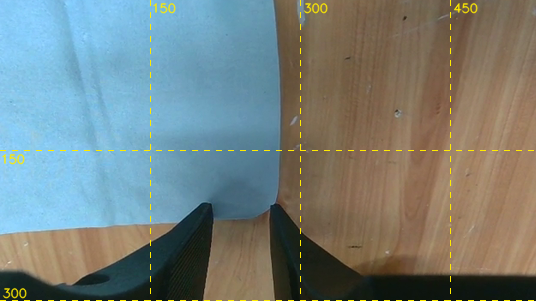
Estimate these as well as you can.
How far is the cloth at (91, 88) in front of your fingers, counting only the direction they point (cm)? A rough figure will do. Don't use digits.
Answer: two centimetres
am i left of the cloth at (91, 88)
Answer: no
